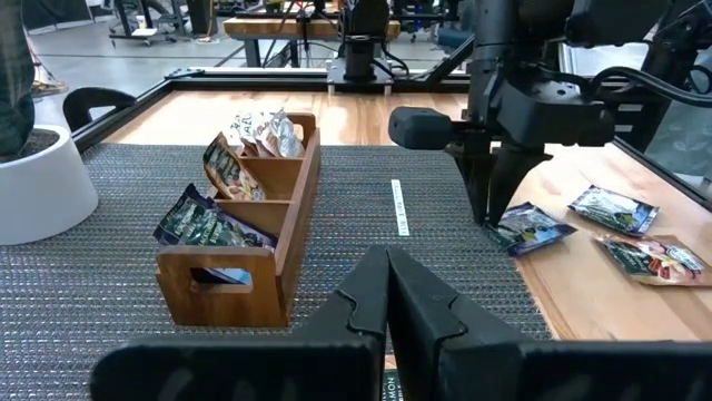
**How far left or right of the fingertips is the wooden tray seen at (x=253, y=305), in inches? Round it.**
Maybe 3 in to the left.

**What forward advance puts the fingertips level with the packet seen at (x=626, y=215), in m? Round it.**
Roughly 0.24 m.

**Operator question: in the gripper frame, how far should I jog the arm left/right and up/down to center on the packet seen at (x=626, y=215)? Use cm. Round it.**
You'd move 26 cm to the right and 8 cm down.

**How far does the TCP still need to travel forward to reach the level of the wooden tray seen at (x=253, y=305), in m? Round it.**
Still 0.11 m.

